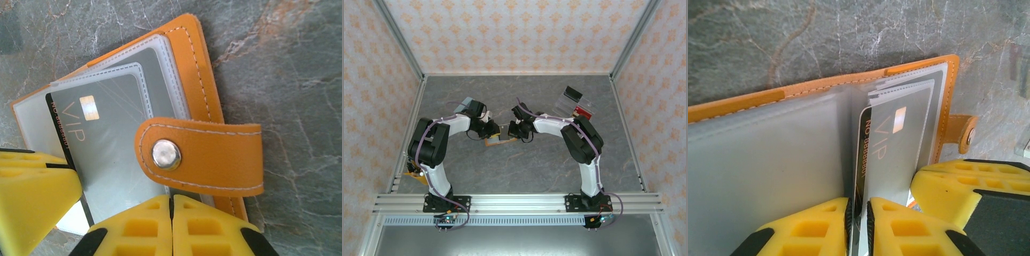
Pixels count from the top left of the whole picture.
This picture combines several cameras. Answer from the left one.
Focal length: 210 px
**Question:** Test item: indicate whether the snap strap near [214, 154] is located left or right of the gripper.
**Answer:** right

